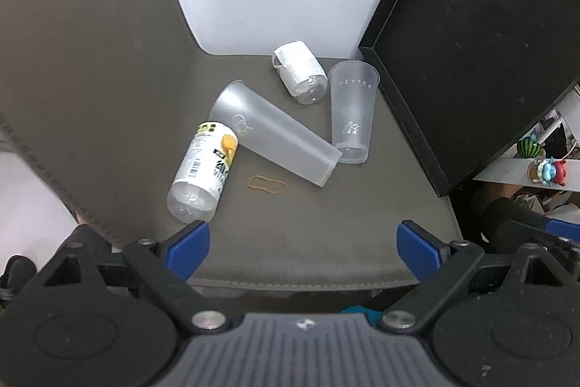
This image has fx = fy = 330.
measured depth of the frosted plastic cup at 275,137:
44 cm
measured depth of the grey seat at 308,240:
41 cm
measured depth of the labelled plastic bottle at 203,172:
37 cm
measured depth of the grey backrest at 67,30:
21 cm
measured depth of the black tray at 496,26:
38 cm
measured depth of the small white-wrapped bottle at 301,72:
51 cm
